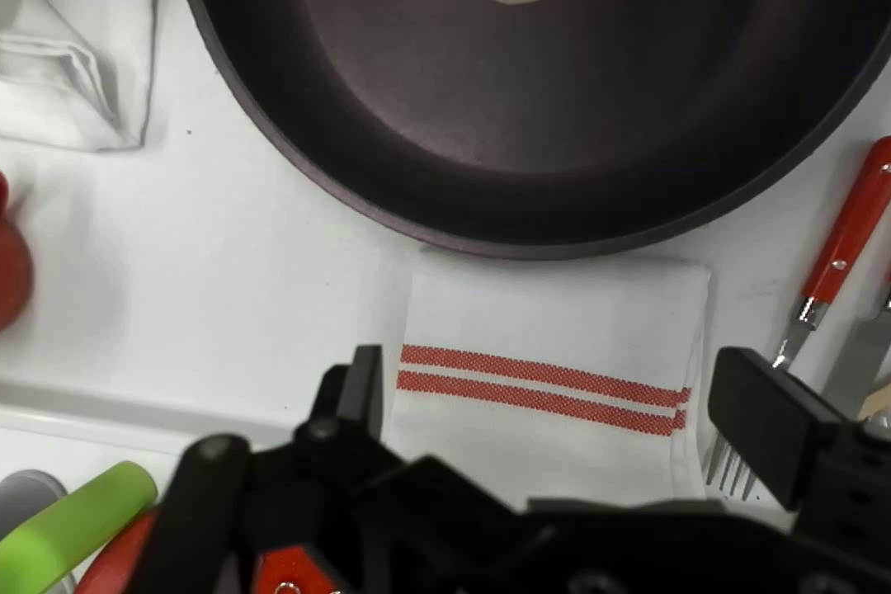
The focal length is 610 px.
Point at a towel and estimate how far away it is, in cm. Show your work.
Position in the image: (545, 317)
Edges: (397, 373), (697, 386)
Size in pixels = √((697 − 397)² + (386 − 373)²) = 300 px
Actual size ≈ 14.8 cm
Distance = focal length × actual size ÷ size in pixels = 610 × 14.8 ÷ 300 = 30.1 cm
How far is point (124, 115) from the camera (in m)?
0.313
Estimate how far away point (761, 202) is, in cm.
29.8
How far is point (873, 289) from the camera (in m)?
0.297
